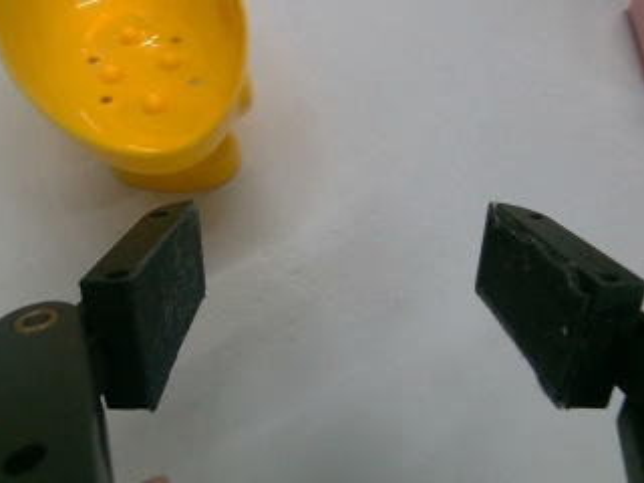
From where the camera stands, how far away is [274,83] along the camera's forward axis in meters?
0.197

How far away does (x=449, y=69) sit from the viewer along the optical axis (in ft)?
0.710

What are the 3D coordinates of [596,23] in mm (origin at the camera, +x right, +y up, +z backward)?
(157, 125, -250)

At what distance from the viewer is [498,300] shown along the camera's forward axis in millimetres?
103

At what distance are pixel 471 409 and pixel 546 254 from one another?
0.085 meters

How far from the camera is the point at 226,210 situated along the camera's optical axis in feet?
0.553

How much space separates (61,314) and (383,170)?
139 mm

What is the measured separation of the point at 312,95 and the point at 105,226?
0.341ft

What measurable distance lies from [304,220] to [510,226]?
88 millimetres

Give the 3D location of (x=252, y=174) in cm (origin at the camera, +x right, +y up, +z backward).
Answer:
(-2.8, 2.7, -17.7)

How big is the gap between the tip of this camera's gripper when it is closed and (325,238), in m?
0.060

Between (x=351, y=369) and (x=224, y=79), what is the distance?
0.107m

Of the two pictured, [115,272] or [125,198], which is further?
[125,198]

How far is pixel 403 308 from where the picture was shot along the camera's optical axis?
161 mm

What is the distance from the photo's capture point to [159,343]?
84mm

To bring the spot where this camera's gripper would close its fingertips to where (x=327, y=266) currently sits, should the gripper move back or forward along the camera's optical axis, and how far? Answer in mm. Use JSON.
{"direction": "forward", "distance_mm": 56}

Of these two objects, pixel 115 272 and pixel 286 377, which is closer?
pixel 115 272

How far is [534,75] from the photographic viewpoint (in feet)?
0.732

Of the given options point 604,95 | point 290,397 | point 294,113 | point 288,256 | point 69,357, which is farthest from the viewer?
point 604,95

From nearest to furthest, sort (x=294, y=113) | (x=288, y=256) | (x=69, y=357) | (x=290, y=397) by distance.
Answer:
(x=69, y=357)
(x=290, y=397)
(x=288, y=256)
(x=294, y=113)

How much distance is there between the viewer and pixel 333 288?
0.160 meters

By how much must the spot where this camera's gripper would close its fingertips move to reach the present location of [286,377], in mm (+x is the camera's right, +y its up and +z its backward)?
(-15, -50, -38)

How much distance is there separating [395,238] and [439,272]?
21 mm

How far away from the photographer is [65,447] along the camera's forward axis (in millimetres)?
49

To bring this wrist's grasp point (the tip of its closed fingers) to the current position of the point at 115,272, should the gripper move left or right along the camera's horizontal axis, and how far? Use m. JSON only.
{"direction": "left", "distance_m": 0.038}

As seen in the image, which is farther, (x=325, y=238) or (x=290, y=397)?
(x=325, y=238)

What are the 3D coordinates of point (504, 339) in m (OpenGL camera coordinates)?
(0.067, -0.036, -0.161)
